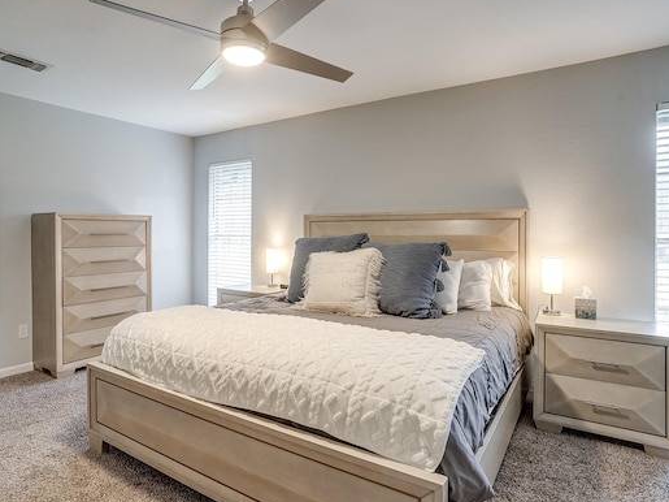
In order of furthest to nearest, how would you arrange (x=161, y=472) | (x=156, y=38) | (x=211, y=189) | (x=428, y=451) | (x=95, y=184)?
(x=211, y=189), (x=95, y=184), (x=156, y=38), (x=161, y=472), (x=428, y=451)

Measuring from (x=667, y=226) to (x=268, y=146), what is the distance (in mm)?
3369

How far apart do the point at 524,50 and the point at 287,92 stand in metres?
1.76

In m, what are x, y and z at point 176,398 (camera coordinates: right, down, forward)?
(-0.71, 0.66, 1.81)

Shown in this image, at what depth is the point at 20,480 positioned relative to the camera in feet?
6.41

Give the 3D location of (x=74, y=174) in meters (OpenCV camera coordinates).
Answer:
(-2.50, -0.73, 3.79)

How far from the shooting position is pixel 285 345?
165 centimetres

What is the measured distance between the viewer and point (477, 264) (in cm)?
296

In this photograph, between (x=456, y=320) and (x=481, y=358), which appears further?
(x=456, y=320)

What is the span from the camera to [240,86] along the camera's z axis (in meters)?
3.23

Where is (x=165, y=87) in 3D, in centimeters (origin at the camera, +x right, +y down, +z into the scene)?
(-137, -132, 322)

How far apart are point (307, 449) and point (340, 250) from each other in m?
1.80

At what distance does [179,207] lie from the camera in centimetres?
484

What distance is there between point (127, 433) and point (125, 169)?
3052 millimetres

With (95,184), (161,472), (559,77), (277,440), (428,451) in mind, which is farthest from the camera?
(95,184)

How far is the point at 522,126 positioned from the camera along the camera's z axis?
311 cm

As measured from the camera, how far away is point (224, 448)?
167 centimetres

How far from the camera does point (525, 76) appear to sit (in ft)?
10.1

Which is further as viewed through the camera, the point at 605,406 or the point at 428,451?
the point at 605,406

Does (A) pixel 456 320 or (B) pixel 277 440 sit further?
(A) pixel 456 320

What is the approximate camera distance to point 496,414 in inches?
76.6

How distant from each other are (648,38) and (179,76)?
10.1 feet

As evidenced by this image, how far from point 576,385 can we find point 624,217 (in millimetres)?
1154
